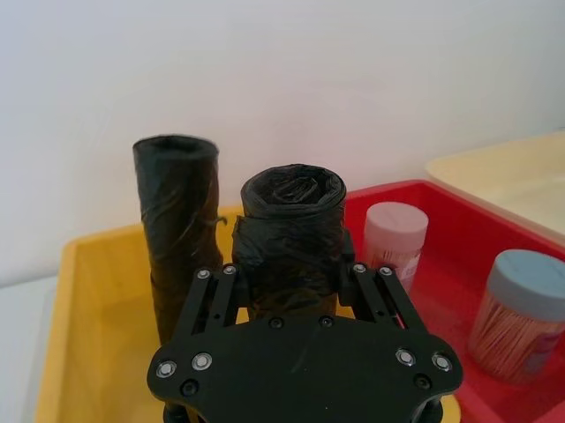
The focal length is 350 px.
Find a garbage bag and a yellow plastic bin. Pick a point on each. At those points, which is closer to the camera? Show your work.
Garbage bag: pixel (175, 165), depth ≈ 19.0 cm
Yellow plastic bin: pixel (515, 178), depth ≈ 50.7 cm
Compare the depths: 19.0 < 50.7
Closer: garbage bag
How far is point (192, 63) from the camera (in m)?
0.322
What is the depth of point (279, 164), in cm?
40.7
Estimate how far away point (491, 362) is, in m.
0.244
